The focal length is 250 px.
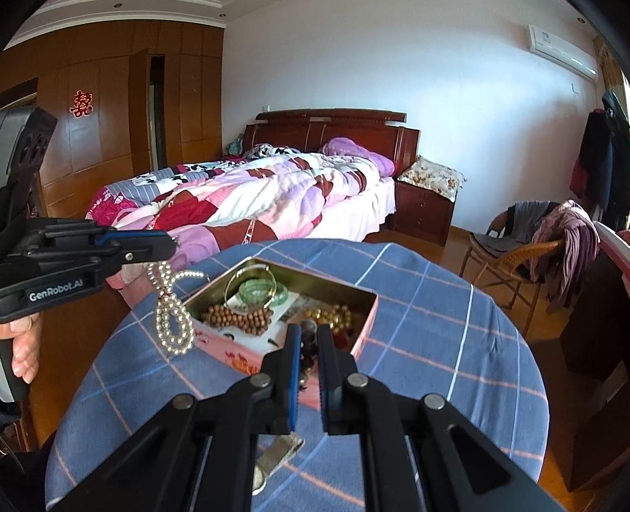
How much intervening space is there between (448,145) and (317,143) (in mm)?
1268

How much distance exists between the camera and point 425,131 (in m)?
1.919

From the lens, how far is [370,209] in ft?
5.114

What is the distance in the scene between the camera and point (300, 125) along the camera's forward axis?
7.847ft

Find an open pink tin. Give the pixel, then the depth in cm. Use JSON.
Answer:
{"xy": [364, 329], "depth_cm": 24.4}

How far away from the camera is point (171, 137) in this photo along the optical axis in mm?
2519

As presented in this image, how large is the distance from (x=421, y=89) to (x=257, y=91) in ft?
6.506

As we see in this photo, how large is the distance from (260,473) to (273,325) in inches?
7.27

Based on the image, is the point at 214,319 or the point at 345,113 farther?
the point at 345,113

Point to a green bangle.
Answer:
(258, 290)

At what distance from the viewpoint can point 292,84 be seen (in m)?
2.379

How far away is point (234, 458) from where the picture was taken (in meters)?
0.039

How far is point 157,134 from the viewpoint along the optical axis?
2526mm

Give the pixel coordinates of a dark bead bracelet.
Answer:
(307, 349)

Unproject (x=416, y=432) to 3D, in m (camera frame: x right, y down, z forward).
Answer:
(0.030, 0.051, 0.055)

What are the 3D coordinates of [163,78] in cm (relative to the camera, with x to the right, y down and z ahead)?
(-184.4, -226.6, 209.1)

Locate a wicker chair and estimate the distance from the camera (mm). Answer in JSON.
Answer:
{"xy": [513, 251], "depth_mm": 759}

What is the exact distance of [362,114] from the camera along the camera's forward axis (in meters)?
2.069

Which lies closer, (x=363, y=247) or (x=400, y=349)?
(x=400, y=349)

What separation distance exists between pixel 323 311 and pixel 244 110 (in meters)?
3.380

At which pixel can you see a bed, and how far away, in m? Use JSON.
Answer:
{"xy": [252, 194], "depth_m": 0.909}

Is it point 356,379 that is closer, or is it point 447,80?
point 356,379

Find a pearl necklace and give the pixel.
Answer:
(170,313)
